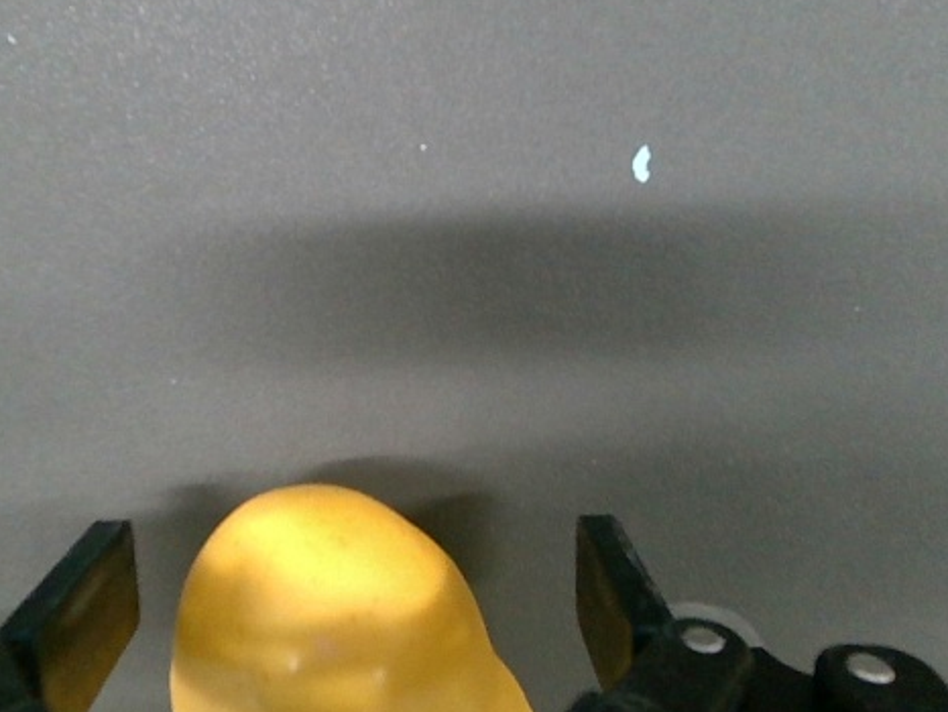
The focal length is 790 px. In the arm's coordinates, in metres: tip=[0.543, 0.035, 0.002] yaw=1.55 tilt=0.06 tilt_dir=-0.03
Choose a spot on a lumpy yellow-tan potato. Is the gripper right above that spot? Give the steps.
Lumpy yellow-tan potato: at (332, 637)
Where the gripper would land: (359, 573)
Offset right in the image ~ -0.002 m
Offset up in the image ~ 0.005 m, after correcting for the viewing angle (in raw pixels, the point is below the landing spot)
Image right, in the arm's axes = (cos(yaw), sin(yaw)) = (cos(1.55), sin(1.55)) = (0.021, 1.000)
Image up, in the arm's axes = (-sin(yaw), cos(yaw)) = (-1.000, 0.021)
Move = offset right * image right + offset up * image up = -0.002 * (0.021, 1.000) + 0.005 * (-1.000, 0.021) = (-0.005, -0.002) m
Target = tip + move = (0.543, 0.035) + (-0.005, -0.002) = (0.538, 0.033) m
Distance to move = sqrt((-0.005)**2 + (-0.002)**2) = 0.005 m
Lined up (within 0.02 m)? 0.005 < 0.02, so yes
